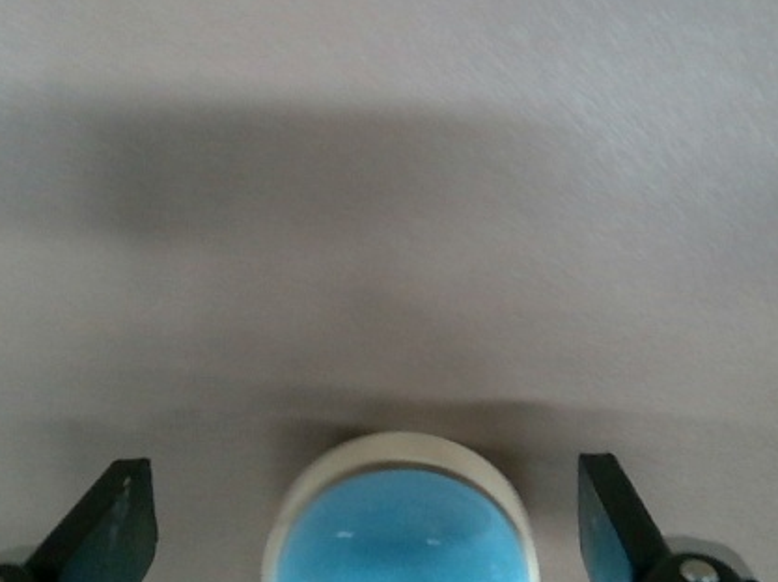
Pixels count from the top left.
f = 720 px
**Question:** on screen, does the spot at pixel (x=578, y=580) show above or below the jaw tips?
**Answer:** below

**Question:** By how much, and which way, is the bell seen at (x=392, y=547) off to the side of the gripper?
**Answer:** 0.7 cm right

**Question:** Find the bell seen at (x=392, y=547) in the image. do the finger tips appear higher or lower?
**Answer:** higher

